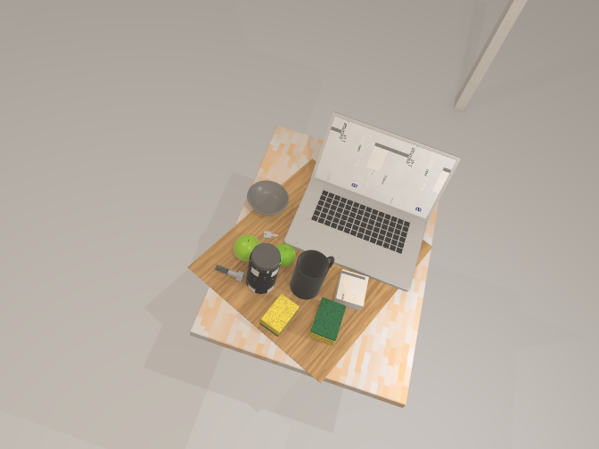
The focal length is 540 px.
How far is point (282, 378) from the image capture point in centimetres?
197.0

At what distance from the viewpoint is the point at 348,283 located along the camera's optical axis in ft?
4.54

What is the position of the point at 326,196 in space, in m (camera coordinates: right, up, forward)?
(0.078, 0.080, 1.546)

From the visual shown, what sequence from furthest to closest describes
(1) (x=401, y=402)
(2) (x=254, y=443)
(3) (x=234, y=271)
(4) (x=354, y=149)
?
(2) (x=254, y=443) → (4) (x=354, y=149) → (3) (x=234, y=271) → (1) (x=401, y=402)

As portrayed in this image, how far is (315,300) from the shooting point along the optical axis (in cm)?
137.5

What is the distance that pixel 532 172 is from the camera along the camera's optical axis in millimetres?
2746

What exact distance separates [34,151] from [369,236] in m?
1.63

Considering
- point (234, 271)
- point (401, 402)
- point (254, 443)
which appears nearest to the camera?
point (401, 402)

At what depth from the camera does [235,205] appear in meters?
2.35

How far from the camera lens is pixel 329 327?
1.30m

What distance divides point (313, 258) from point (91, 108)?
5.488 ft

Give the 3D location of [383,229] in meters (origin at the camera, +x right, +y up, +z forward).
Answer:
(0.235, -0.014, 1.515)

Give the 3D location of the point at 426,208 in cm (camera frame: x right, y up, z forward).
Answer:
(35.7, 4.4, 153.0)

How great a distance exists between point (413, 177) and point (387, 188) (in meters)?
0.08

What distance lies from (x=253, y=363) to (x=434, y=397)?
68.5 centimetres

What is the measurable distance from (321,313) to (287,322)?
0.285 ft

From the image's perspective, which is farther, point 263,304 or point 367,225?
point 367,225

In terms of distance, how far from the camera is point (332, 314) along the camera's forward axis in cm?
132.3

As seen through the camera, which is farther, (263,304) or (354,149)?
(354,149)

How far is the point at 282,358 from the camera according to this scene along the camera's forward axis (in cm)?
128.0

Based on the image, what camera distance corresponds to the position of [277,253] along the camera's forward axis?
1.27m

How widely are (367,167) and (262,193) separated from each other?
30.3 cm
